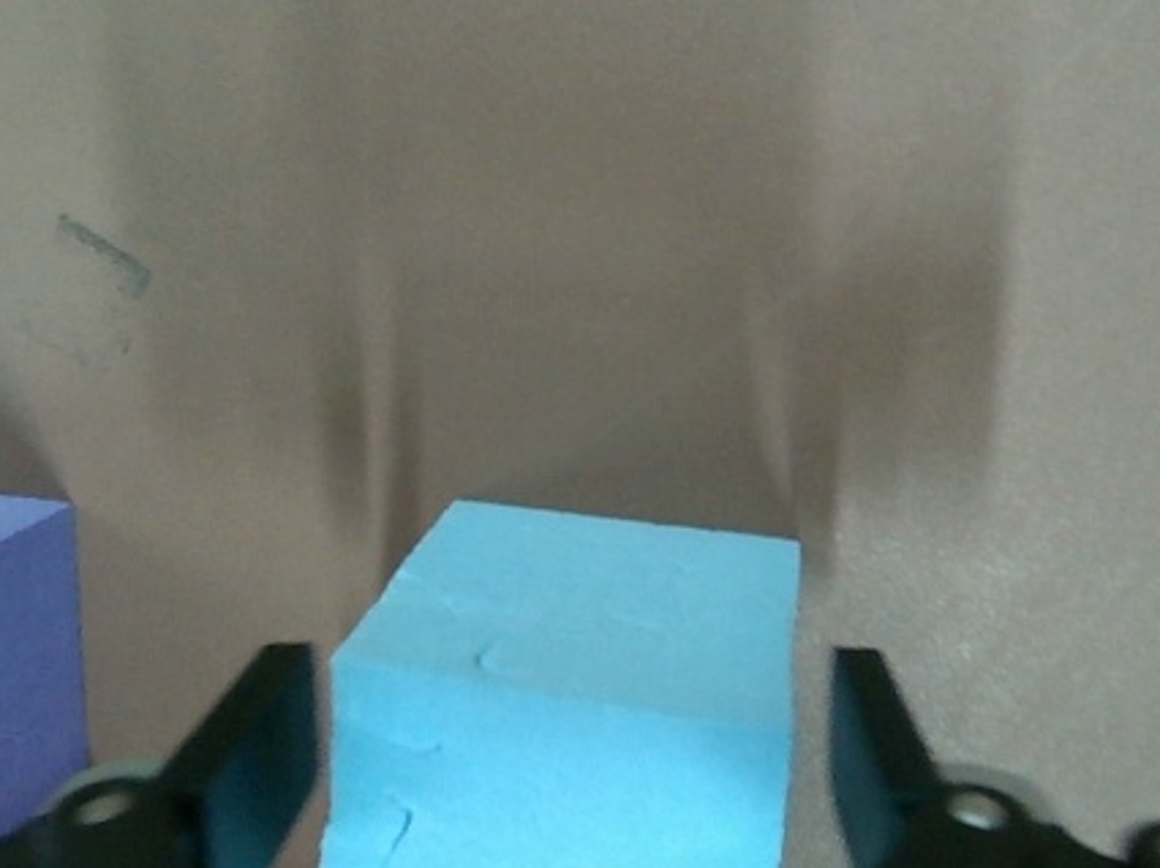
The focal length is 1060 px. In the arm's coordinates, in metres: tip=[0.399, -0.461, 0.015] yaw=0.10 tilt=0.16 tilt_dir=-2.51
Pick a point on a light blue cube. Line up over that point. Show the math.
Light blue cube: pixel (575, 752)
Going straight down, the gripper lands at: (571, 723)
Offset right in the image ≈ 0.008 m
Offset up in the image ≈ 0.016 m, ignoring height (the point only appears below the landing spot because of the viewpoint)
Image right, in the arm's axes = (cos(yaw), sin(yaw)) = (cos(0.10), sin(0.10)) = (0.995, 0.100)
Image up, in the arm's axes = (-sin(yaw), cos(yaw)) = (-0.100, 0.995)
Move = offset right × image right + offset up × image up = 0.008 × (0.995, 0.100) + 0.016 × (-0.100, 0.995) = (0.006, 0.017) m
Target = tip + move = (0.399, -0.461) + (0.006, 0.017) = (0.405, -0.444) m
Distance to move = √(0.006² + 0.017²) = 0.018 m
Lined up to begin with (within 0.02 m)? 0.018 < 0.02, so yes
